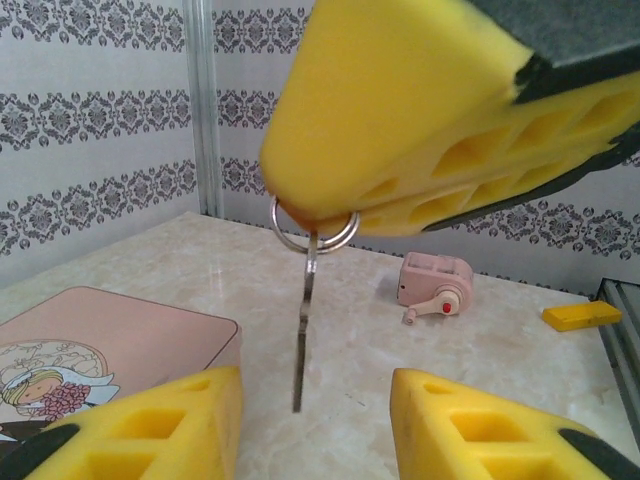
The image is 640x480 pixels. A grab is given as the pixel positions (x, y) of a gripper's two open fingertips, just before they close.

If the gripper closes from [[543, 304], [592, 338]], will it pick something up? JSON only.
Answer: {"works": true}

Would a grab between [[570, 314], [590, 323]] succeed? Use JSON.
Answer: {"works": false, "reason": "too_narrow"}

